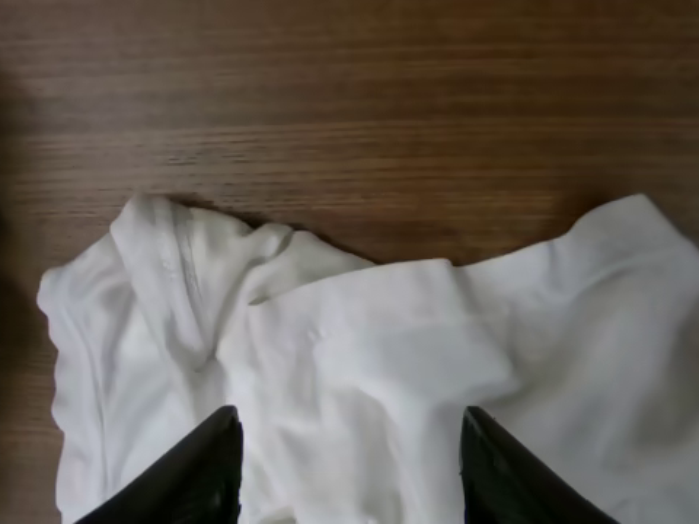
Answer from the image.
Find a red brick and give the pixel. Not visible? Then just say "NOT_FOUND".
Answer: NOT_FOUND
